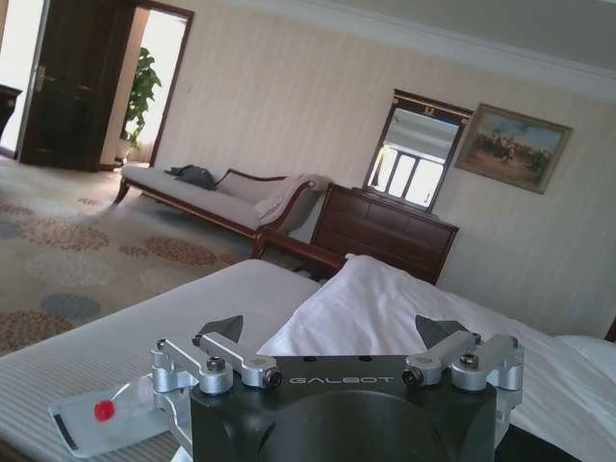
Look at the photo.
1. Give me the depth of point <320, 165>.
3.8 meters
2. Find the depth of point <425, 291>.
1.6 meters
3. What distance separates point <180, 234> from the camera?
3.3 meters
